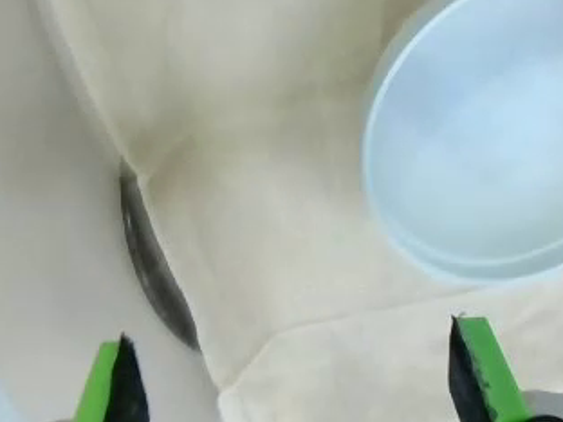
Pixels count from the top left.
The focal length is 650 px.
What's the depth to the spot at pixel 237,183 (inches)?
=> Maybe 10.0 in.
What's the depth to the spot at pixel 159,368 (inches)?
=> Maybe 12.3 in.
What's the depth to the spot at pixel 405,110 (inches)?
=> Maybe 9.1 in.
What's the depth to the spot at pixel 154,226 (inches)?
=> Maybe 9.1 in.
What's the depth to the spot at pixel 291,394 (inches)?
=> Maybe 12.4 in.
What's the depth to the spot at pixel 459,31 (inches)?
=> Maybe 8.4 in.
